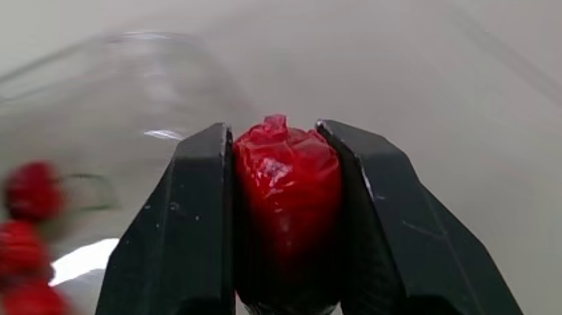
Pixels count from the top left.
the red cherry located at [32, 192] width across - 26 millimeters
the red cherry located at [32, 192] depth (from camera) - 254 millimeters
